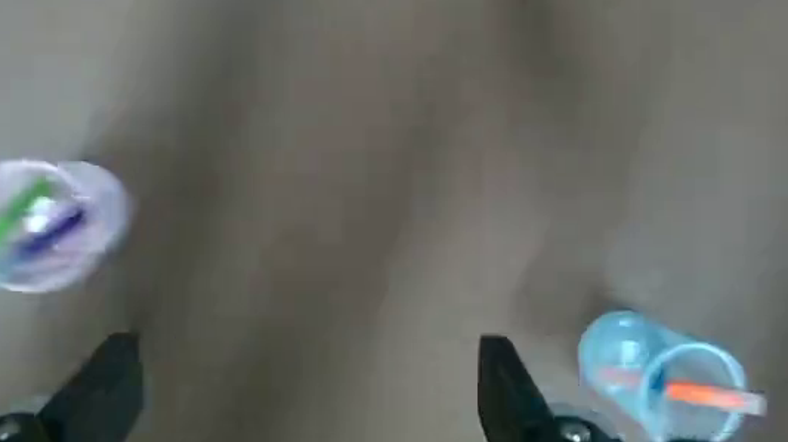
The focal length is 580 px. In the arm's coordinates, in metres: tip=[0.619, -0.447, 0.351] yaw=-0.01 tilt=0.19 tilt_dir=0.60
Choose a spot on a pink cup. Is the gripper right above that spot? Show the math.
Pink cup: pixel (36, 223)
Where the gripper would land: (279, 208)
Gap right in the picture ≈ -0.181 m
Gap up in the picture ≈ -0.002 m
Picture right, in the arm's axes = (cos(yaw), sin(yaw)) = (cos(-0.01), sin(-0.01)) = (1.000, -0.010)
Picture up, in the arm's axes = (-sin(yaw), cos(yaw)) = (0.010, 1.000)
Move = gap right * picture right + gap up * picture up = -0.181 * (1.000, -0.010) + (-0.002) * (0.010, 1.000) = (-0.181, 0.000) m
Target = tip + move = (0.619, -0.447) + (-0.181, 0.000) = (0.438, -0.447) m
Distance to move = sqrt((-0.181)^2 + 0.000^2) = 0.181 m
Lined up (within 0.02 m)? 0.181 >= 0.02, so no
